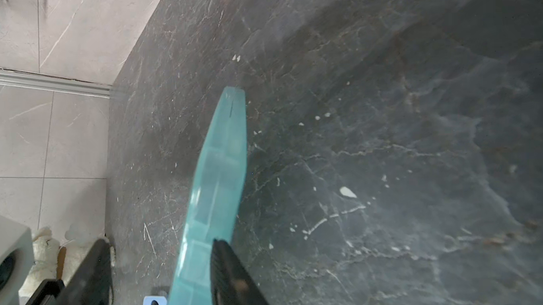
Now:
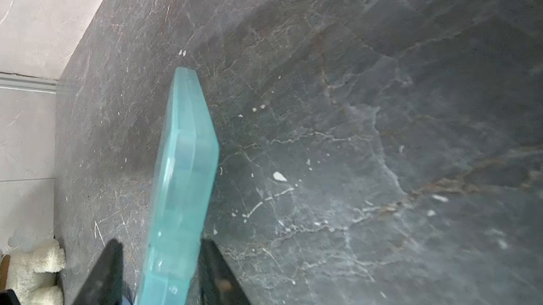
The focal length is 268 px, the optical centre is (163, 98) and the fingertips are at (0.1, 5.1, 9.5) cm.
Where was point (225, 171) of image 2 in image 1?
[283, 182]
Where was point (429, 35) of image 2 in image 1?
out of view
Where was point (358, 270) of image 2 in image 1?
out of view
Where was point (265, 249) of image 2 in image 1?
[329, 270]
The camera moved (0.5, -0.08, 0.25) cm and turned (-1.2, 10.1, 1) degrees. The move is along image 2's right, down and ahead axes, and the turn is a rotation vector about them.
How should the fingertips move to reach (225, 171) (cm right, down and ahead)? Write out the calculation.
In image 1: (283, 182)
Lens distortion: small
Corrected for the turn = (283, 182) rotated by (1.2, -10.1, -1) degrees = (231, 170)
Disparity in x = 231 - 225 = 6 px, too small to triangulate
Estimated depth ≈ 21.9 cm
Right of the camera ≈ 5.1 cm
Down from the camera ≈ 5.5 cm
From the fingertips = (right, down, depth) - fingertips = (5.1, 5.5, 21.9) - (0.1, 5.1, 9.5) = (5.0, 0.4, 12.4) cm
Is that point where the fingertips would close? no
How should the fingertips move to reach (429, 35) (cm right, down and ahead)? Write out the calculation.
In image 1: out of view, so can't triangulate
Estimated depth ≈ 12.3 cm
Right of the camera ≈ 12.3 cm
Down from the camera ≈ -2.7 cm
From the fingertips = (right, down, depth) - fingertips = (12.3, -2.7, 12.3) - (0.1, 5.1, 9.5) = (12.2, -7.8, 2.8) cm
Is that point where the fingertips would close? no
